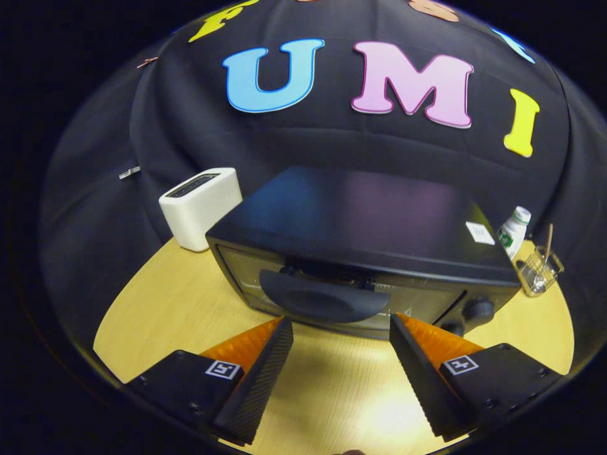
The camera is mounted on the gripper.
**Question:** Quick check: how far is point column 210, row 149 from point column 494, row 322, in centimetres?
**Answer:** Straight line: 96.5 centimetres.

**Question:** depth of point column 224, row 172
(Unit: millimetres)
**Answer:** Roughly 479 millimetres.

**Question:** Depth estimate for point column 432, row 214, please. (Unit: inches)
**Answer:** Close to 8.3 inches.

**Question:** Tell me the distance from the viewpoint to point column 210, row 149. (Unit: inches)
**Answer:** Its depth is about 26.0 inches.

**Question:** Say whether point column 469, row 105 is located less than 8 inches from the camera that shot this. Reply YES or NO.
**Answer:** NO.

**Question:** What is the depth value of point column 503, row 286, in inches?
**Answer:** About 4.5 inches from the camera.

